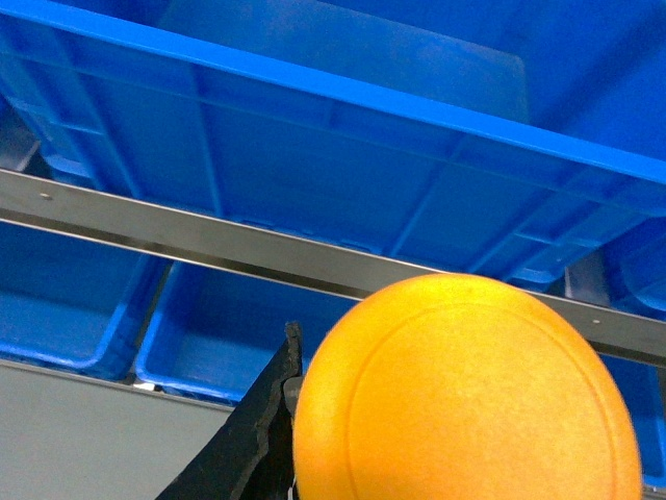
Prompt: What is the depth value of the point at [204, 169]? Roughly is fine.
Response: 10in

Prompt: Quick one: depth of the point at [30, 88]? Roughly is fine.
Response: 9in

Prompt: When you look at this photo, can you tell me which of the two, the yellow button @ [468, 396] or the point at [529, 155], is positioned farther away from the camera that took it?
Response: the point at [529, 155]

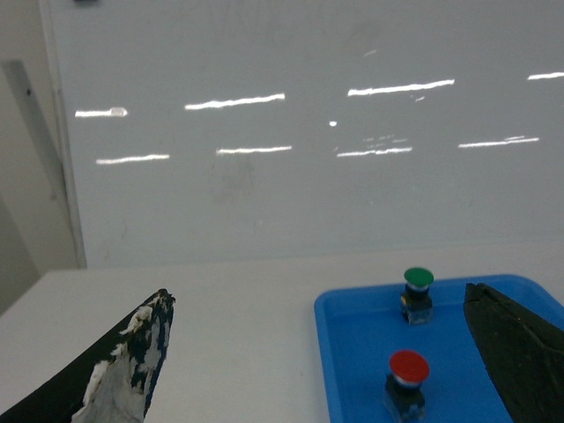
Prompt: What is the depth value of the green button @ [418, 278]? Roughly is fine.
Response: 18in

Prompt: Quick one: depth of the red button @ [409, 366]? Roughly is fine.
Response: 14in

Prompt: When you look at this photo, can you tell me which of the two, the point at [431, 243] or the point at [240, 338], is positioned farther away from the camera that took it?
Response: the point at [431, 243]

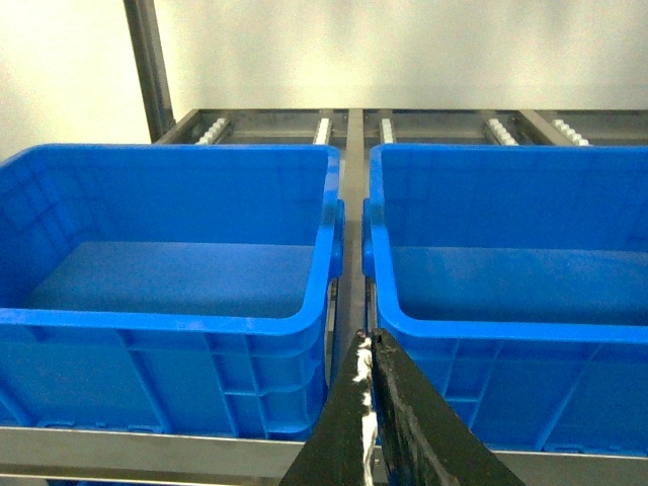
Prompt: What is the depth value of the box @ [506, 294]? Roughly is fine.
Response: 21in

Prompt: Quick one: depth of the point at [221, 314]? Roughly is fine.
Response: 20in

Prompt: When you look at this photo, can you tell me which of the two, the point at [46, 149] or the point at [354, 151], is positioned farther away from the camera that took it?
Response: the point at [354, 151]

